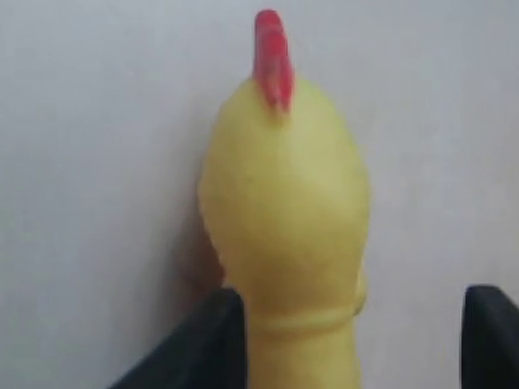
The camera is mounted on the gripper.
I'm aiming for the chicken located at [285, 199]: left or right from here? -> Left.
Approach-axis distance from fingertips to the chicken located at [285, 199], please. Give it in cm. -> Roughly 1.8 cm.
